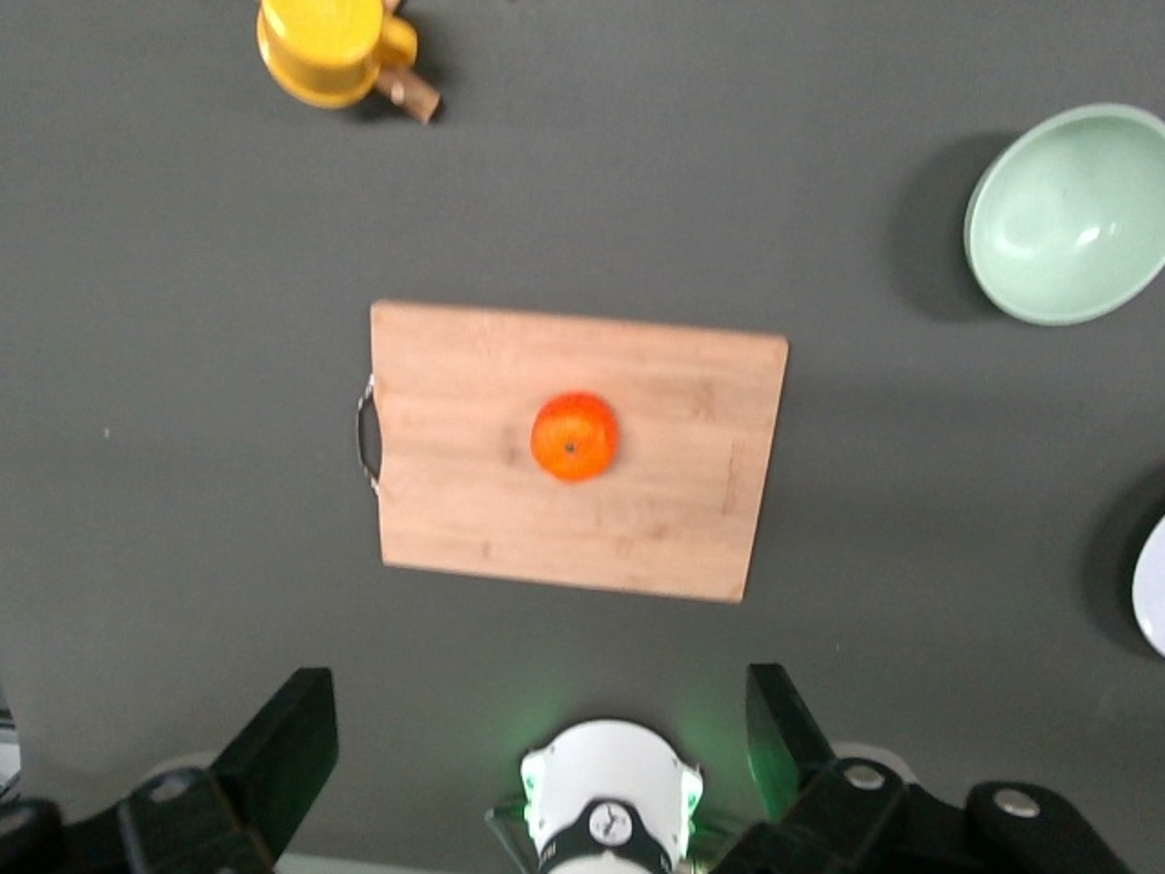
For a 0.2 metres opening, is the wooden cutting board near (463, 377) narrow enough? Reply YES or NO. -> NO
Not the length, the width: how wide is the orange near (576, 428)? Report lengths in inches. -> 2.6 inches
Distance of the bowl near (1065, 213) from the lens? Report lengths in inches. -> 19.5 inches
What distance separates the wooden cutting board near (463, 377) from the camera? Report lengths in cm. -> 57.5 centimetres
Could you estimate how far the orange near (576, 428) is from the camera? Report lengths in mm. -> 525 millimetres
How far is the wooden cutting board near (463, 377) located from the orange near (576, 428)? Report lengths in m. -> 0.114 metres
